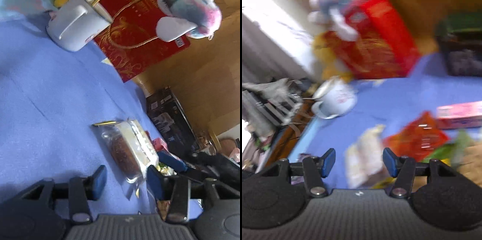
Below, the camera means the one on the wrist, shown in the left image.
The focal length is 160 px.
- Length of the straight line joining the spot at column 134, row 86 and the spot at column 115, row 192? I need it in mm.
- approx. 325 mm
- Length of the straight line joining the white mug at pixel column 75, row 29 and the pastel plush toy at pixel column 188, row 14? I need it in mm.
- approx. 232 mm
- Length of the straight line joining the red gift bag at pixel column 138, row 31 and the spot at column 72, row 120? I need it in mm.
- approx. 262 mm
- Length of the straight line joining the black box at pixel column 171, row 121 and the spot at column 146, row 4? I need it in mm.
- approx. 302 mm
